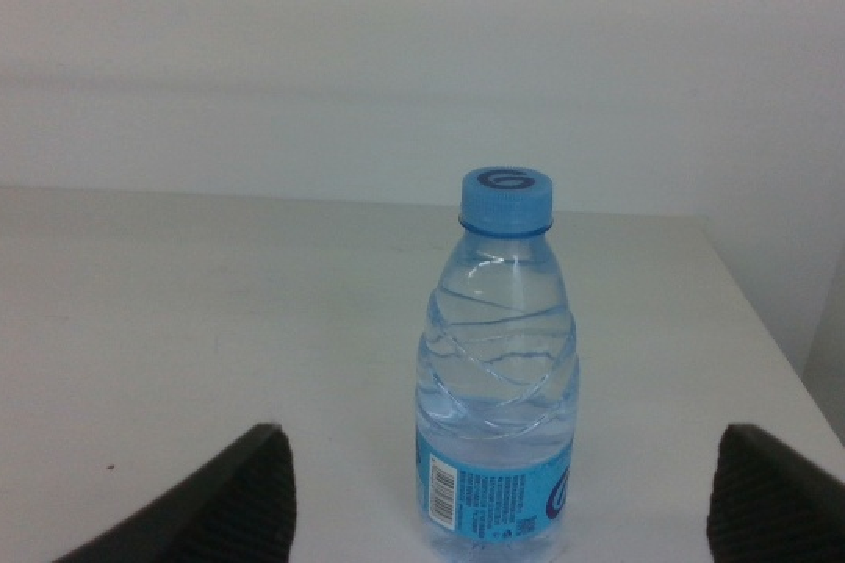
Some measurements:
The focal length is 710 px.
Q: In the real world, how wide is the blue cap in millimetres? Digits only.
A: 29
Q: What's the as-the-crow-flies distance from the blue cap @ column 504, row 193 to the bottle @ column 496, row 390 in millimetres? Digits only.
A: 68
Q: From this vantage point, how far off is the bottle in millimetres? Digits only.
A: 245
